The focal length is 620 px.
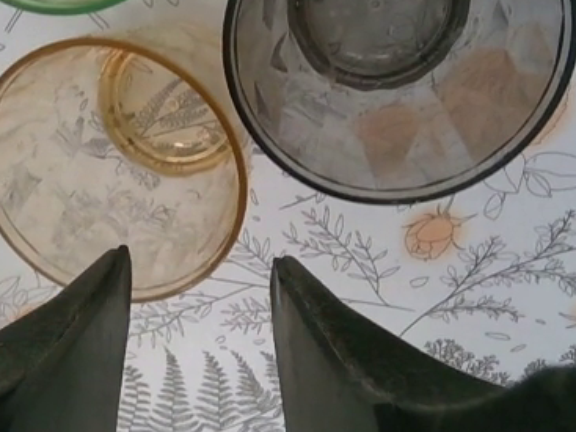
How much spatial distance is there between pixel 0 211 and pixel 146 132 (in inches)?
3.03

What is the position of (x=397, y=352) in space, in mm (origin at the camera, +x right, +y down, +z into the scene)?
(15, 19, 91)

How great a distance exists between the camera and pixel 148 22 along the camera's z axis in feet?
0.691

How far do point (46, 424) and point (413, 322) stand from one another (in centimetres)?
20.4

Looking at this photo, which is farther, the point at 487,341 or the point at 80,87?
the point at 487,341

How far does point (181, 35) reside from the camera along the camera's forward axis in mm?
205

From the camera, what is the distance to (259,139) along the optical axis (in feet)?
0.474

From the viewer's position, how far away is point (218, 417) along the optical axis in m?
0.290

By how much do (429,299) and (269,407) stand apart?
0.089 metres

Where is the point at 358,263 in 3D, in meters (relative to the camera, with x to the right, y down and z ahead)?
(0.027, 0.018, 0.247)

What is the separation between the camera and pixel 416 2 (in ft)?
0.652

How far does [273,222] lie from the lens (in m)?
0.242

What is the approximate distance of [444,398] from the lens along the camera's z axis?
4.4 centimetres

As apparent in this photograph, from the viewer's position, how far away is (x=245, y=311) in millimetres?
262

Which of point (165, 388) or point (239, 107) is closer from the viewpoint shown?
point (239, 107)

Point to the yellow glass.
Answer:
(112, 168)

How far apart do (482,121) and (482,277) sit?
104 millimetres

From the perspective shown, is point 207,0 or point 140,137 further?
point 140,137
